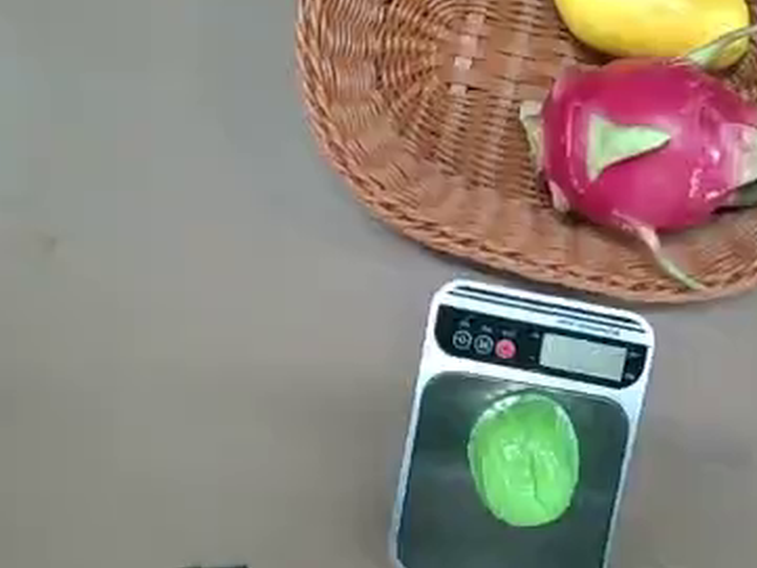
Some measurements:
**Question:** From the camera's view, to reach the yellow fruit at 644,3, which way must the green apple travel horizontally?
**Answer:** right

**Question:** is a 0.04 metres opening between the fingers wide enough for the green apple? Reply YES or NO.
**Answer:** NO.

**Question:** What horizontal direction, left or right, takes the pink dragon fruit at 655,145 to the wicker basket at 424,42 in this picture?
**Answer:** left

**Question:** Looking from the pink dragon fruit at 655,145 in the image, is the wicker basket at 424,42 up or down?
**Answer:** up

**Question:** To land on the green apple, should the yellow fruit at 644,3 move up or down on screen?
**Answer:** down

